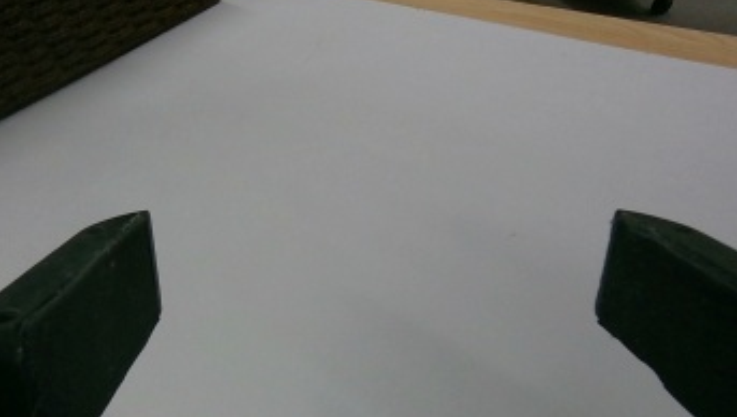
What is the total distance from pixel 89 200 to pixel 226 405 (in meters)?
0.180

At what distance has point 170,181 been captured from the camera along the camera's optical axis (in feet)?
0.992

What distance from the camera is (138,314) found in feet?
0.267

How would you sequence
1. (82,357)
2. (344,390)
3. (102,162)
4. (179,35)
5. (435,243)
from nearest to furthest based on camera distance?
(82,357), (344,390), (435,243), (102,162), (179,35)

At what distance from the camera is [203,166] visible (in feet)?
1.018

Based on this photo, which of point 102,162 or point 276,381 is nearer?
point 276,381

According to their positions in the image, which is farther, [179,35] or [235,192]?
[179,35]

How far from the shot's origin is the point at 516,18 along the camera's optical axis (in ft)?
1.492

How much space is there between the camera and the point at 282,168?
30.3cm

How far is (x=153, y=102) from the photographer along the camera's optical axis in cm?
37.3

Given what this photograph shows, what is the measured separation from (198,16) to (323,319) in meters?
0.404

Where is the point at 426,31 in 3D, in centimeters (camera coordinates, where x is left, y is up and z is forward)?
(-5.1, 15.9, 41.8)

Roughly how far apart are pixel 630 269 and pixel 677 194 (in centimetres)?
21.3

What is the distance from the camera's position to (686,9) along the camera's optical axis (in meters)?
1.596

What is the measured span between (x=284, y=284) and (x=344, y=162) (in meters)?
0.098

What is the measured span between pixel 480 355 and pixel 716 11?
1874 mm

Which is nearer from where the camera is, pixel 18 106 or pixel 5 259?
pixel 5 259

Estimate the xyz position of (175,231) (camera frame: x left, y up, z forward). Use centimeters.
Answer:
(11.6, -1.3, 27.1)

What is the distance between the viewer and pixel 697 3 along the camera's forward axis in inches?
63.81

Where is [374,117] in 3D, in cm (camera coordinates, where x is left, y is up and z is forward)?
(-0.4, 6.5, 33.5)

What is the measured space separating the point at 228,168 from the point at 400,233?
5.02 inches

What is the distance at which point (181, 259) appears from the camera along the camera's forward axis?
0.841 ft

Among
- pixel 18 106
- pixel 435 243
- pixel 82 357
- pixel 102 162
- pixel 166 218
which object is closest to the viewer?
pixel 82 357
